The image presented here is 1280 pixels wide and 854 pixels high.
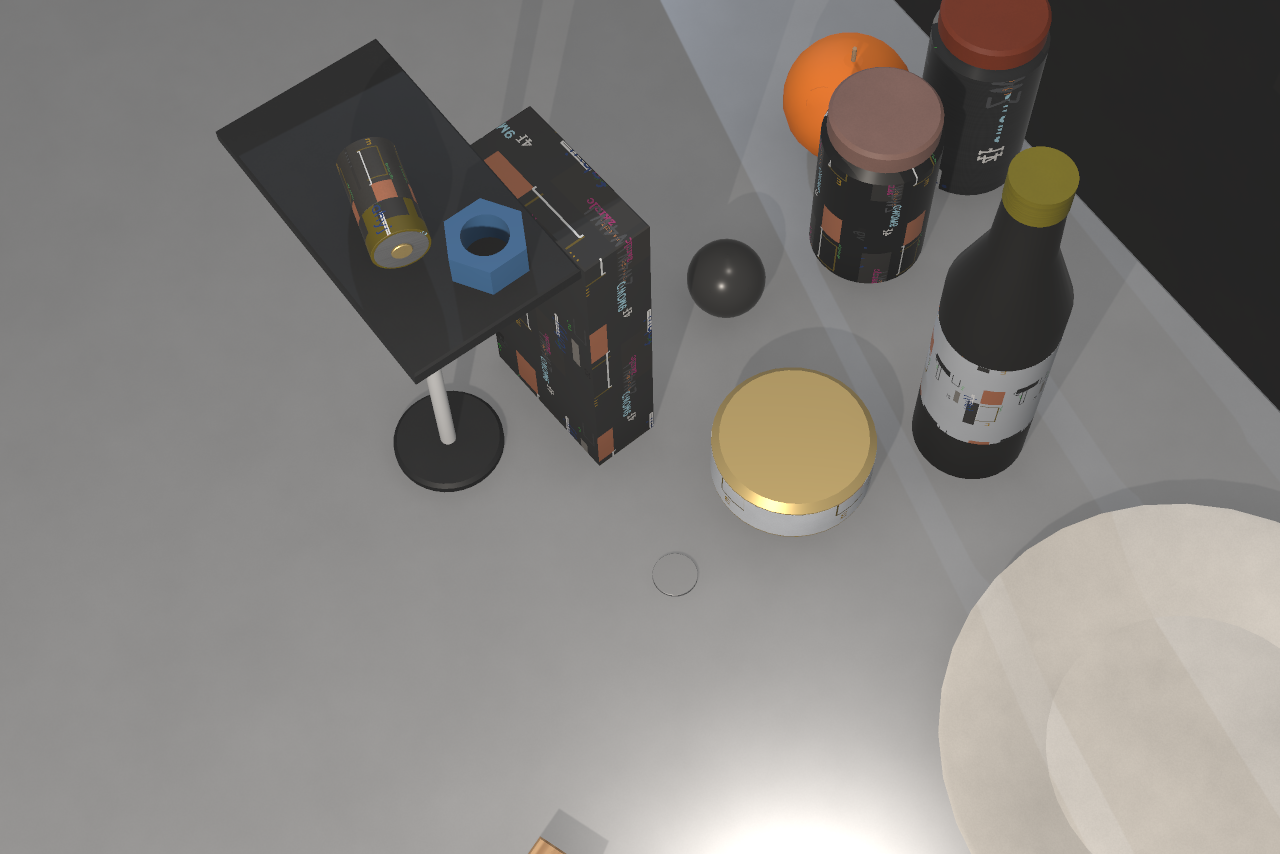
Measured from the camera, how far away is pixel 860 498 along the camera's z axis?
97.5 centimetres

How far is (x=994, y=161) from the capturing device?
3.424ft

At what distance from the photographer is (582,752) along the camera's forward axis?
0.93 meters

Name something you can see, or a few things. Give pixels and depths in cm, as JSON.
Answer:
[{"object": "ball", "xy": [726, 278], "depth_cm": 100.7}, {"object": "box", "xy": [597, 314], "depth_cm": 87.0}]

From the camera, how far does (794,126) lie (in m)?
1.06

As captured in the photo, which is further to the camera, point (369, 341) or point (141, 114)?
point (141, 114)

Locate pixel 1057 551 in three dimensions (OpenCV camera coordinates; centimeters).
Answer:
(21.0, 6.3, 95.3)

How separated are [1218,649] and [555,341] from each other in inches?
14.29

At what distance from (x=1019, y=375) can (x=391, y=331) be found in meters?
0.31

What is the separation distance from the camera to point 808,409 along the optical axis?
0.97 metres

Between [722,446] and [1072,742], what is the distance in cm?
22.5

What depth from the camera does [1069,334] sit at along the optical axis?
103.3 cm

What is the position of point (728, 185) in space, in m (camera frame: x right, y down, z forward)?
(0.051, -0.138, 1.082)

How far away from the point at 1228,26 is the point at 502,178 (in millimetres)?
708

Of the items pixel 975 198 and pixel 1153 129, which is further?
pixel 1153 129

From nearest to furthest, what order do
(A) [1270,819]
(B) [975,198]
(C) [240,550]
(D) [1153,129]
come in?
(A) [1270,819] < (C) [240,550] < (B) [975,198] < (D) [1153,129]

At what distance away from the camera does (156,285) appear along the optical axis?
105.7 centimetres

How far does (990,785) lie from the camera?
902mm
